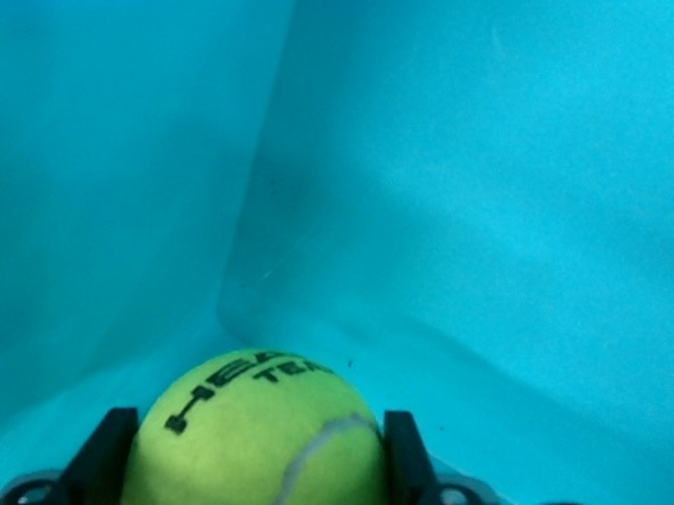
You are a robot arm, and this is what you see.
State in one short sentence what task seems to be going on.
A gripper seems to be picking up or placing a tennis ball in a blue container.
In this picture, how far from the camera is the surface at (x=5, y=85)? In m, please.
0.097 meters
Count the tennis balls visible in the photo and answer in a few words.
One tennis ball
Of the two, the surface at (x=340, y=444) and the surface at (x=54, y=393), which one is farther back?
the surface at (x=54, y=393)
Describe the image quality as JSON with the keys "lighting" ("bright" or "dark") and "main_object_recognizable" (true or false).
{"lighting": "bright", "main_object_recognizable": true}
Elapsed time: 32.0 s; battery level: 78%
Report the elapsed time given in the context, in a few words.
32.0 s
Which of these is closer to the viewer: the tennis ball at pixel (x=254, y=464) or the surface at (x=530, y=165)?
the tennis ball at pixel (x=254, y=464)
